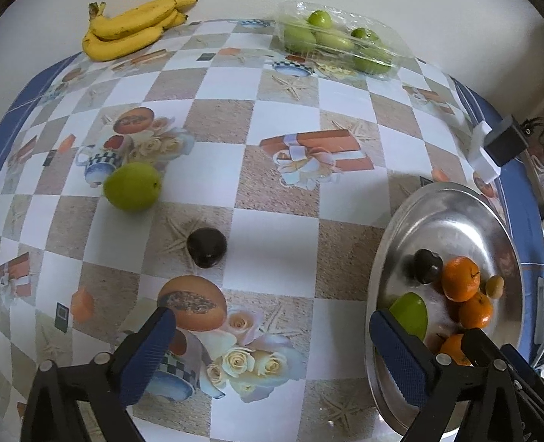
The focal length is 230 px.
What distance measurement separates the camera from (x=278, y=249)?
168 millimetres

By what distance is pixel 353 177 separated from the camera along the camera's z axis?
0.633 feet

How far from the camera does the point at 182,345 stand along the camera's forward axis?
0.453ft

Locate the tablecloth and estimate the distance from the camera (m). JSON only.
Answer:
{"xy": [278, 246], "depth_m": 0.169}

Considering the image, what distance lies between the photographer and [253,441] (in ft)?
0.375

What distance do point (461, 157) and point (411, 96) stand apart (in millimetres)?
109

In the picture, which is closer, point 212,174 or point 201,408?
point 201,408

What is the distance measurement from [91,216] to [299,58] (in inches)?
11.93

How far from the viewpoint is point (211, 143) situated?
195 millimetres

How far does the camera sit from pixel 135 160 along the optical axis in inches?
7.34

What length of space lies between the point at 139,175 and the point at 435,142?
1.021ft

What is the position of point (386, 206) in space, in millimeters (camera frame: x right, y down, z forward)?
(99, -14, 187)

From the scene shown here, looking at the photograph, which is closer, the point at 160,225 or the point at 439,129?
the point at 160,225

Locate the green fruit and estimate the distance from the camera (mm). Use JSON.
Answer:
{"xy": [132, 186], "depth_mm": 145}

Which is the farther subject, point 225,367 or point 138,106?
point 138,106

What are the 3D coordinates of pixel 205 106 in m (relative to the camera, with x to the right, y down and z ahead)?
(-0.067, -0.118, 0.211)

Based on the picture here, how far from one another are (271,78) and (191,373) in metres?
0.290

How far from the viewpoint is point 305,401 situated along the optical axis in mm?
130

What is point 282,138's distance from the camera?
0.201 metres

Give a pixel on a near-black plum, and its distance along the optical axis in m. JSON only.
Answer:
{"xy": [206, 247], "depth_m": 0.145}
